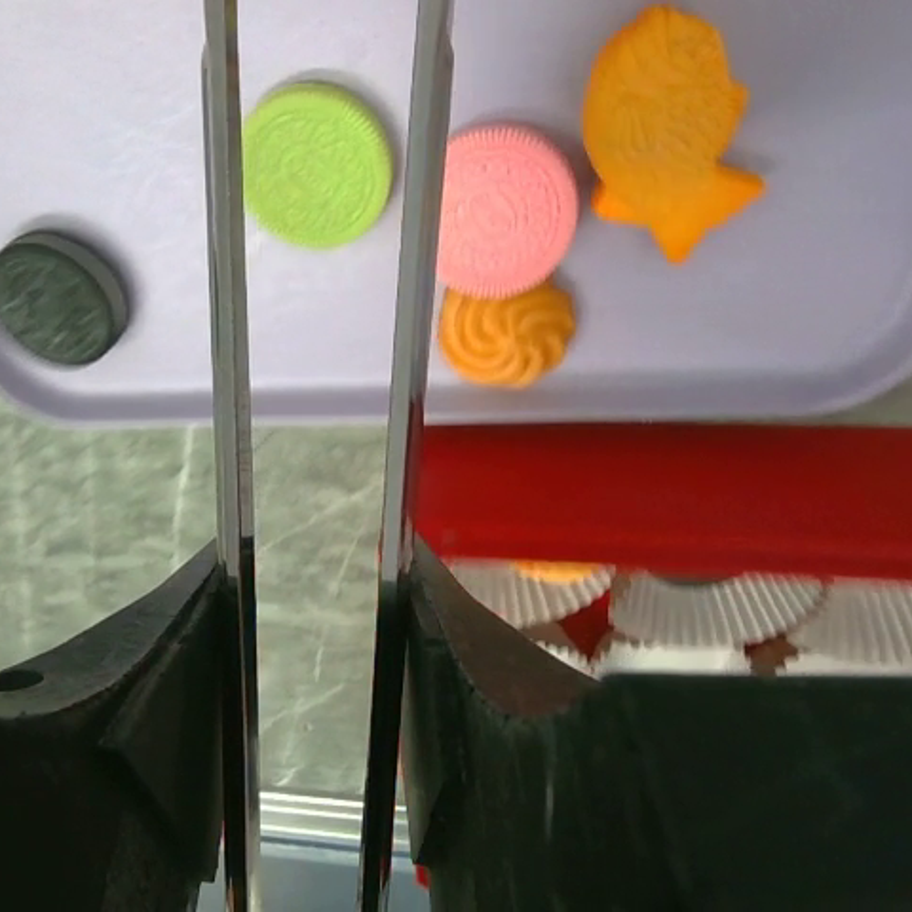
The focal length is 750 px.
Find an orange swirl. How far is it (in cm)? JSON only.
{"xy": [498, 342], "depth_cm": 22.2}
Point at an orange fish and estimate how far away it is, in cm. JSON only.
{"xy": [664, 99], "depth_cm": 17.1}
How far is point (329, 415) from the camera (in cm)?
25.6
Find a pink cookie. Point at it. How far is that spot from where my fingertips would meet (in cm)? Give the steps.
Where the fingertips would meet: at (319, 544), depth ≈ 14.9 cm
Pink cookie: at (508, 185), depth ≈ 19.4 cm
Ahead = object depth - fingertip depth = 19.4 - 14.9 = 4.5 cm
Right of the fingertips ≈ 4.7 cm
Down from the fingertips ≈ -8.8 cm
Straight-line distance = √(ahead² + right² + down²) = √(4.5² + 4.7² + (-8.8)²) = 10.9 cm
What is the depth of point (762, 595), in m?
0.266
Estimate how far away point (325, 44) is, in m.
0.190
